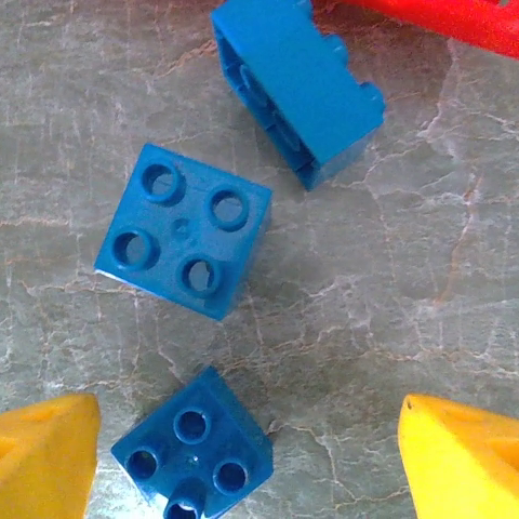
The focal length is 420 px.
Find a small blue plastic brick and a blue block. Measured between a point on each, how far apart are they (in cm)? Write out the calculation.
Small blue plastic brick: at (285, 70), depth ≈ 10.3 cm
Blue block: at (195, 458), depth ≈ 10.9 cm
Gap across the image ≈ 10.1 cm
Depth gap = 10.9 − 10.3 = 0.6 cm
Total distance = √(gap across the image² + depth gap²) = √(10.1² + 0.6²) = 10.1 cm
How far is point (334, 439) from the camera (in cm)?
12.7
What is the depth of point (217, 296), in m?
0.093
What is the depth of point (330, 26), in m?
0.136
